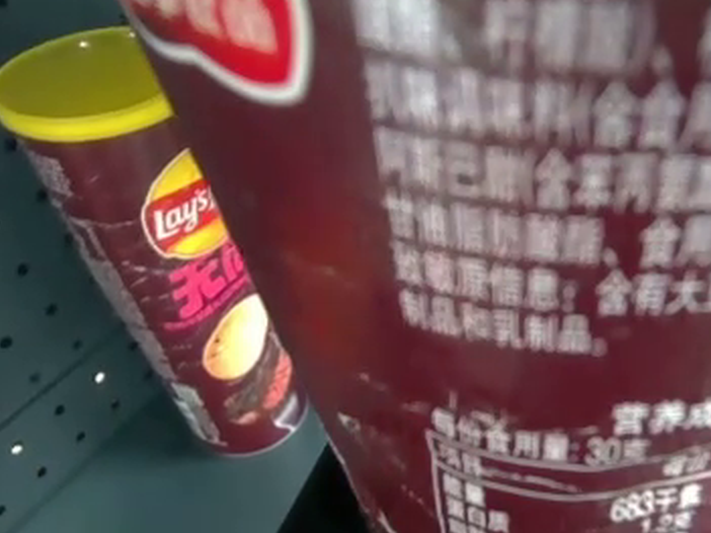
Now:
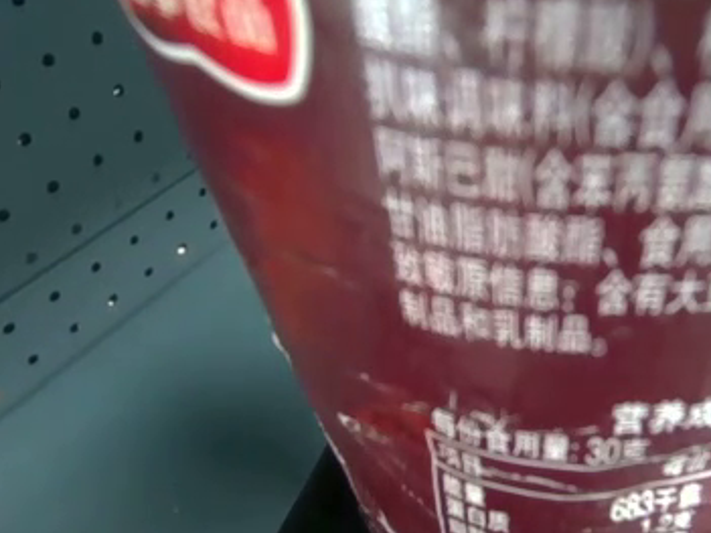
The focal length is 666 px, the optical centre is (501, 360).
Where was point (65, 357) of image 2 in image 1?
[71, 468]
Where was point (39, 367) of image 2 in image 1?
[47, 479]
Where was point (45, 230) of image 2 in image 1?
[47, 349]
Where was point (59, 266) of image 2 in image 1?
[63, 381]
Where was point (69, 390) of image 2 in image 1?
[78, 498]
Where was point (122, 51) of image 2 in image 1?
hidden
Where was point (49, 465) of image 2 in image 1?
out of view
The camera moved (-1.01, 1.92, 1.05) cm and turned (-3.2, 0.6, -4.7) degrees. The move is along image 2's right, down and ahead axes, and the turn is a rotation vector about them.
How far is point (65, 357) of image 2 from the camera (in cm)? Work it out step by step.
In image 1: (71, 468)
Lens distortion: small
Without the rotation = (71, 468) rotated by (3.2, -0.6, 4.7) degrees = (58, 395)
Parallax in y = 395 − 357 = 38 px
Pixels from centre = 395 − 360 = 35 px
Depth = (focal length × move down − pixels from centre × move ahead) ÷ parallax = (666 × 1.92 − 35 × 1.05) ÷ 38 = (1278.72 − 36.75) ÷ 38 = 1241.97 ÷ 38 = 32.7 cm
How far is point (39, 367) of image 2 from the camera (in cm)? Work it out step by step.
In image 1: (47, 479)
Lens distortion: small
Without the rotation = (47, 479) rotated by (3.2, -0.6, 4.7) degrees = (33, 404)
Parallax in y = 404 − 367 = 37 px
Pixels from centre = 404 − 360 = 44 px
Depth = (focal length × move down − pixels from centre × move ahead) ÷ parallax = (666 × 1.92 − 44 × 1.05) ÷ 37 = (1278.72 − 46.2) ÷ 37 = 1232.52 ÷ 37 = 33.3 cm
